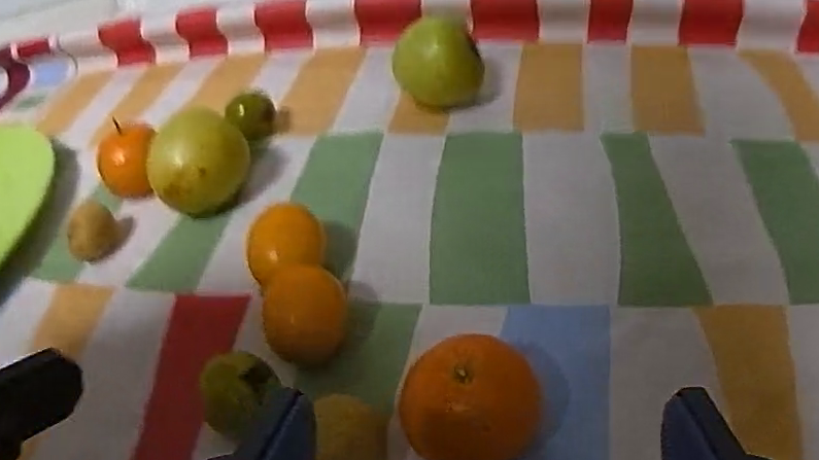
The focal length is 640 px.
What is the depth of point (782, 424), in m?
0.19
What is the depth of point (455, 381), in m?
0.17
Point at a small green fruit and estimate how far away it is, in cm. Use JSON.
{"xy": [236, 390], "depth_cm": 18.2}
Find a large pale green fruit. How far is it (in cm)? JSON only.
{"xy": [197, 161], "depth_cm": 25.9}
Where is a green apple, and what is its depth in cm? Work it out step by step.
Position in the image: (437, 61)
Endpoints: (434, 108), (442, 17)
Span in the image = √((442 − 434)² + (108 − 17)²) = 91 px
Physical span ≈ 4.8 cm
Distance from the camera = focal length × physical span / span in the image = 640 × 4.8 / 91 = 33.8 cm
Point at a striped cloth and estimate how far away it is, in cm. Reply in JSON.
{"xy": [685, 225], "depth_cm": 26.3}
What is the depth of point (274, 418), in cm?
10.0
